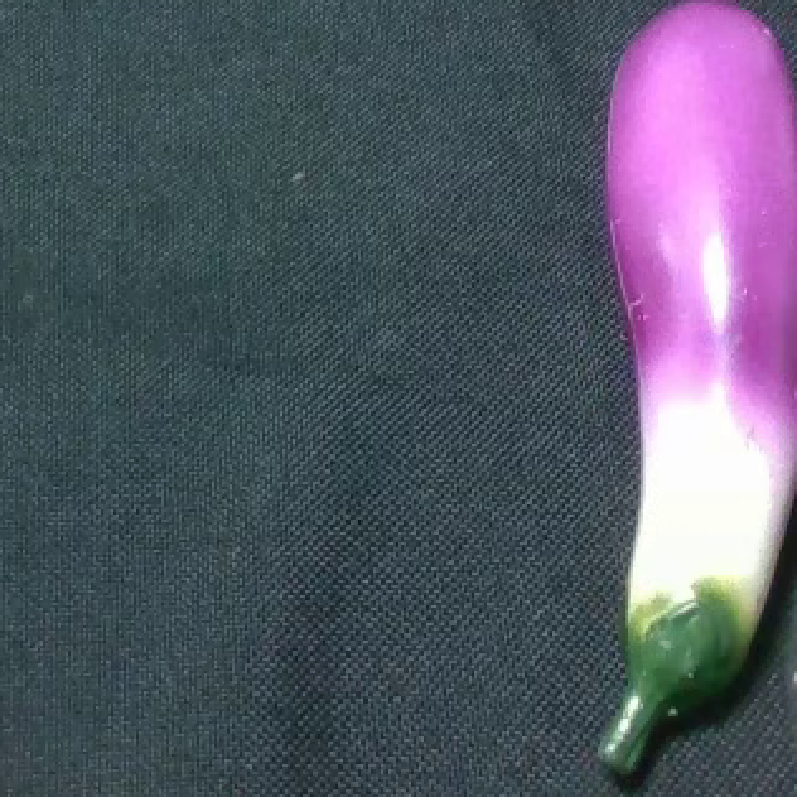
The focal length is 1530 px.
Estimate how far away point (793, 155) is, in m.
0.382
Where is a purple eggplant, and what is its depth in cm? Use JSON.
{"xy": [712, 192], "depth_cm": 36.9}
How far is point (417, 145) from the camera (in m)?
0.426
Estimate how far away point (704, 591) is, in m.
0.336
